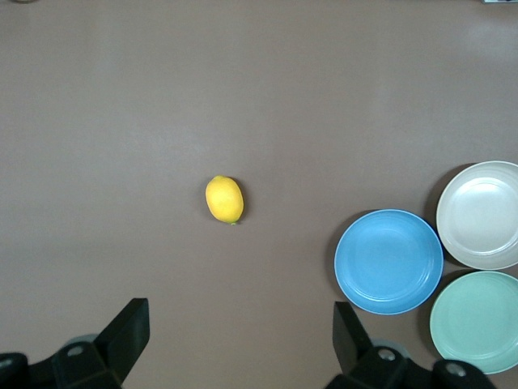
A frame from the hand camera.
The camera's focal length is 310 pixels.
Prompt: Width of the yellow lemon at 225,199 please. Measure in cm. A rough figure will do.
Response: 7 cm

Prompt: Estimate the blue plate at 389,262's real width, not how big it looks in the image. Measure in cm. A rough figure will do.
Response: 20 cm

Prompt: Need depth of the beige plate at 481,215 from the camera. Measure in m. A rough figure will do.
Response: 0.57 m

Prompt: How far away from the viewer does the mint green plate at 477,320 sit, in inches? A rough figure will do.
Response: 23 in

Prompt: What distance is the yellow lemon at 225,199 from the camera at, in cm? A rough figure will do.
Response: 54 cm

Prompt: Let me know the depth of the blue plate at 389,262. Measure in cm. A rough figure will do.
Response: 59 cm

